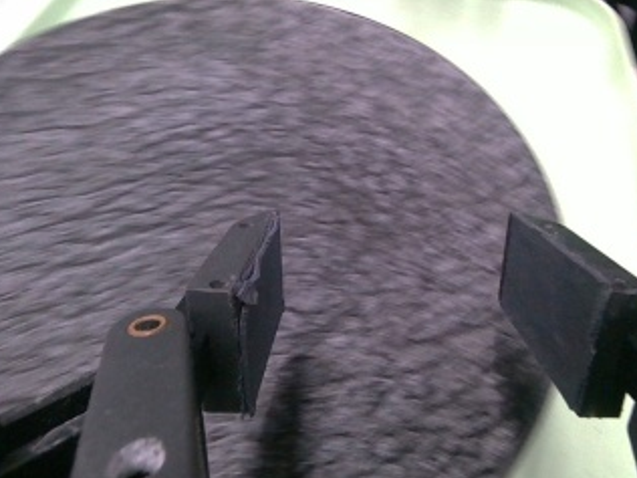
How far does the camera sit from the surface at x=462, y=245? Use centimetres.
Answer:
Approximately 13.7 centimetres
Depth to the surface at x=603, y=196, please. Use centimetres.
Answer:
Approximately 16.6 centimetres
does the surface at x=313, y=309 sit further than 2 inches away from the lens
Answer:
Yes
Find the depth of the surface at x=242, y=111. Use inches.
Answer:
Approximately 6.6 inches
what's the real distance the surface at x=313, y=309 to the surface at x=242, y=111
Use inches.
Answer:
Approximately 3.3 inches
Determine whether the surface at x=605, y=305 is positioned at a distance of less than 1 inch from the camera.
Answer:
No
